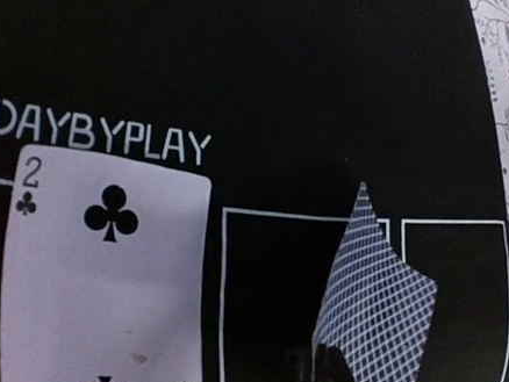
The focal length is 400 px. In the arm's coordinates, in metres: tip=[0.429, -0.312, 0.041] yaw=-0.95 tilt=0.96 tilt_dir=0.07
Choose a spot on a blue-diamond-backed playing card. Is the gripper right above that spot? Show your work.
Blue-diamond-backed playing card: at (365, 324)
Spot straight below the gripper: (253, 346)
Offset right in the picture: about 0.020 m
Offset up in the picture: about 0.008 m
Picture right, in the arm's axes = (cos(yaw), sin(yaw)) = (cos(-0.95), sin(-0.95)) = (0.582, -0.813)
Picture up, in the arm's axes = (-sin(yaw), cos(yaw)) = (0.813, 0.582)
Move = offset right * picture right + offset up * picture up = 0.020 * (0.582, -0.813) + 0.008 * (0.813, 0.582) = (0.018, -0.012) m
New position = tip + move = (0.429, -0.312) + (0.018, -0.012) = (0.447, -0.324) m
Length of the move = sqrt(0.018^2 + (-0.012)^2) = 0.022 m
Lined up (within 0.02 m)? 0.022 >= 0.02, so no
